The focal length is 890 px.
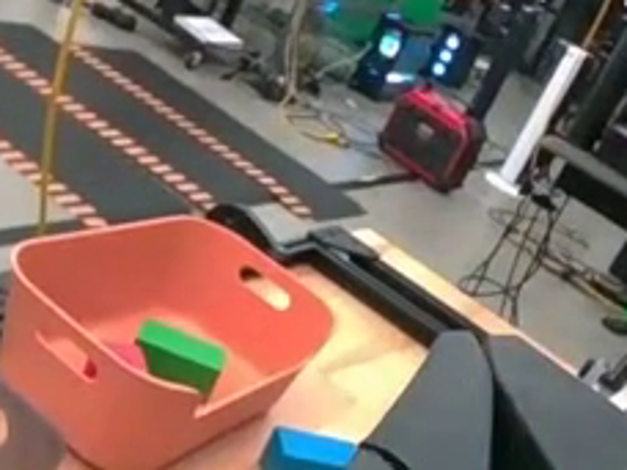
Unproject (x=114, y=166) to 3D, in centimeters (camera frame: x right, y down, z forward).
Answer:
(-62.3, -21.8, 289.2)

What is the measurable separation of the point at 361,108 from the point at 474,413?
4727 millimetres

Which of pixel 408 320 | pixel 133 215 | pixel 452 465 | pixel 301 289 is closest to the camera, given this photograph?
pixel 452 465

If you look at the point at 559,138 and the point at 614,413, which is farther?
the point at 559,138

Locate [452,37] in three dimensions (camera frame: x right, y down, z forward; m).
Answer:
(0.803, -1.131, 5.050)

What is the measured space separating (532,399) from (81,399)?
43.2cm

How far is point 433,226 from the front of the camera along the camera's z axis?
12.083ft

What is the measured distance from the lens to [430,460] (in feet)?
0.234

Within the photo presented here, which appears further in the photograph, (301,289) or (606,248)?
(606,248)

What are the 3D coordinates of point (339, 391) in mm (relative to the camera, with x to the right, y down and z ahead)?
(22, 122, 695)

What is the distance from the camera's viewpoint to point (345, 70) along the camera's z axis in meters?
4.924

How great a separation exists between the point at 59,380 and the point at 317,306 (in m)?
0.194

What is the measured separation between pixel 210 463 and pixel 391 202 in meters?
3.184

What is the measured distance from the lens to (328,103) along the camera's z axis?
180.74 inches

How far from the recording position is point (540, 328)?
320.1 centimetres

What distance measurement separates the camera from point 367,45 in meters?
4.923

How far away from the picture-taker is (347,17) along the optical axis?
15.942 ft

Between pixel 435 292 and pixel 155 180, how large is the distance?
2115mm

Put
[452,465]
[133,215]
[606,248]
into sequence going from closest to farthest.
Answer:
[452,465]
[133,215]
[606,248]

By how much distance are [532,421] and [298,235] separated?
31.25 inches

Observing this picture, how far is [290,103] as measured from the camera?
14.102 ft

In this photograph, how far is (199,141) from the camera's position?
3376mm
